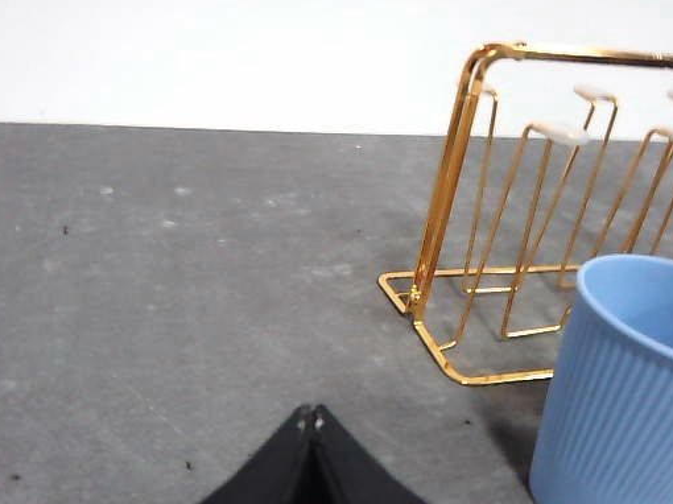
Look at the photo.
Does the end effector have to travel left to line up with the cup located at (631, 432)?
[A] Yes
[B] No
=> B
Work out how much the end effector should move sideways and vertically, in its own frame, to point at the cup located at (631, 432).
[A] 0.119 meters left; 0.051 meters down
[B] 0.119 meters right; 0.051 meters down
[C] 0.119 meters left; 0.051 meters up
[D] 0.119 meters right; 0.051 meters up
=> B
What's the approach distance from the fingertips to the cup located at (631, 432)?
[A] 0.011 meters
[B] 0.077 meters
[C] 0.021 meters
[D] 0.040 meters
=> B
